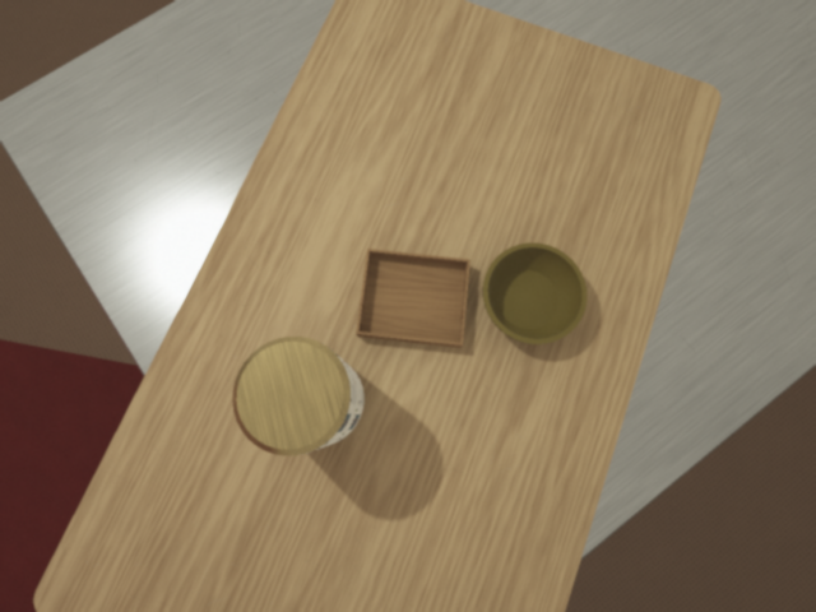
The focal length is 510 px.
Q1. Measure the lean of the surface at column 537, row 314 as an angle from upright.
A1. 90 degrees.

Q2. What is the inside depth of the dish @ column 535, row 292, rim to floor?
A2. 2.5cm.

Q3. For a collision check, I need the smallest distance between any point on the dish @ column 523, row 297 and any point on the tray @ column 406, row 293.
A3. 1.3cm.

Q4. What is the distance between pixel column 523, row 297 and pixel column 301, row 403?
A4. 21.7cm.

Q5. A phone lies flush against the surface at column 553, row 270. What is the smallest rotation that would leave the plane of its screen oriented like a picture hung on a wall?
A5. 33 degrees.

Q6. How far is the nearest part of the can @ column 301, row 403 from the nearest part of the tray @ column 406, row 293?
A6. 2.4cm.

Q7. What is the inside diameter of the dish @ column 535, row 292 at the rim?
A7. 7.6cm.

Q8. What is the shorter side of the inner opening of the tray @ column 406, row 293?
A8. 6.9cm.

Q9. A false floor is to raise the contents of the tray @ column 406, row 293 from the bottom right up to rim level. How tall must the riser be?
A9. 1.4cm.

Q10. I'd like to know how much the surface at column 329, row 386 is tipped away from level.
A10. 0 degrees.

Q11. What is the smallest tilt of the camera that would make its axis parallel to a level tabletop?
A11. 78 degrees.

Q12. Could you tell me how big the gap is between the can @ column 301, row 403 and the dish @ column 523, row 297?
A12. 11.6cm.

